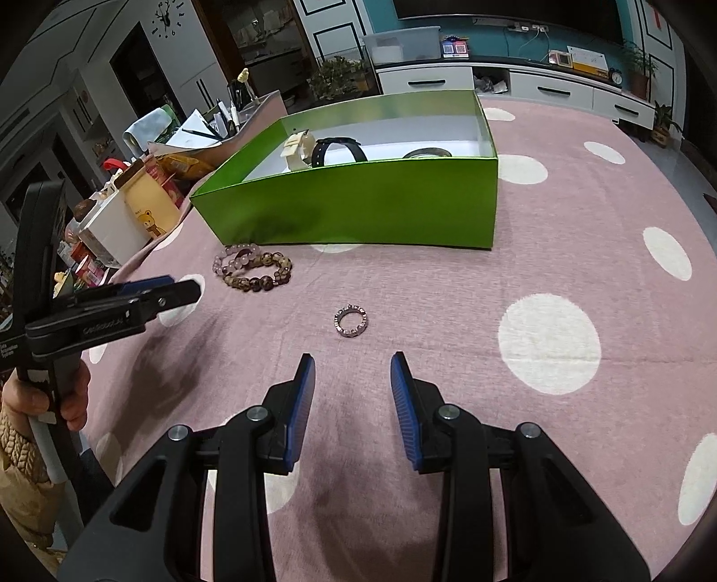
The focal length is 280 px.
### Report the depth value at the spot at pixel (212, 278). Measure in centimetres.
25.9 cm

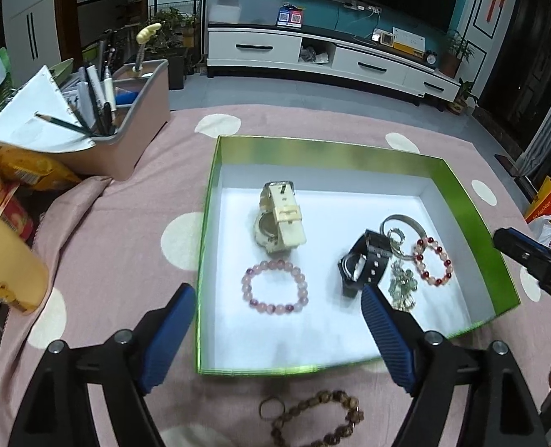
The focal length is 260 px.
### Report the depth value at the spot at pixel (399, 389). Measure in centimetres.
17.1 cm

